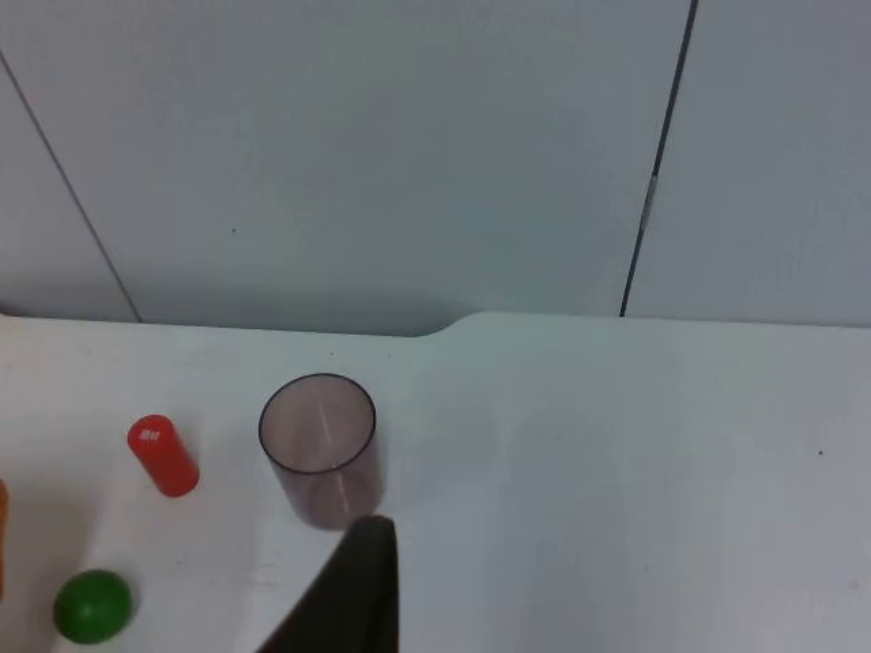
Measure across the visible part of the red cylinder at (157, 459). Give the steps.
Actual size ≈ 2.8 cm
Opposite edges: (144, 468), (181, 443)
Size in the image = √((181 − 144)² + (468 − 443)²) = 45 px
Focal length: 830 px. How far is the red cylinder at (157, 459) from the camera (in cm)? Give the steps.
Distance = focal length × actual size / size in the image = 830 × 2.8 / 45 = 51.6 cm
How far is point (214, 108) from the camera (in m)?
0.524
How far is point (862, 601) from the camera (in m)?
0.514
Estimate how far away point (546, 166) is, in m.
0.538
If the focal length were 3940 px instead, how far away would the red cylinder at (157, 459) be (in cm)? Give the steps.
Distance = focal length × actual size / size in the image = 3940 × 2.8 / 45 = 245.2 cm
